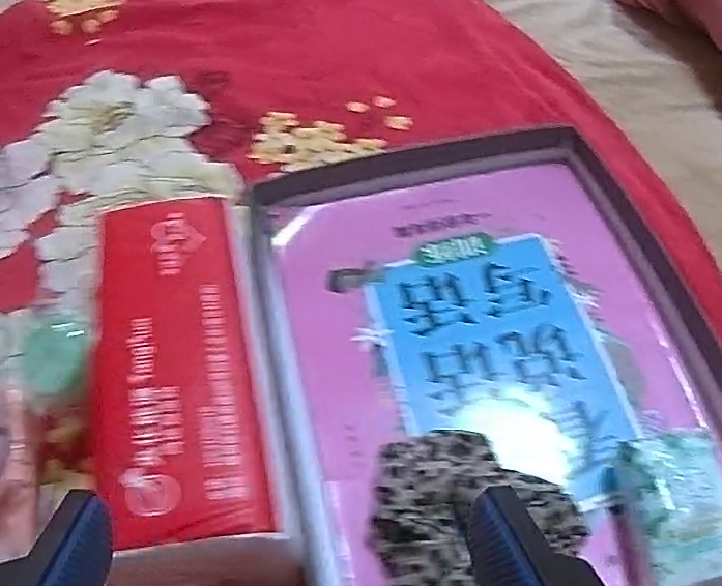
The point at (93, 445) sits 22.4 centimeters from the camera.
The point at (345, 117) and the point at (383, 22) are 15.1 centimeters apart.
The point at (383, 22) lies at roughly 55.7 centimeters from the camera.
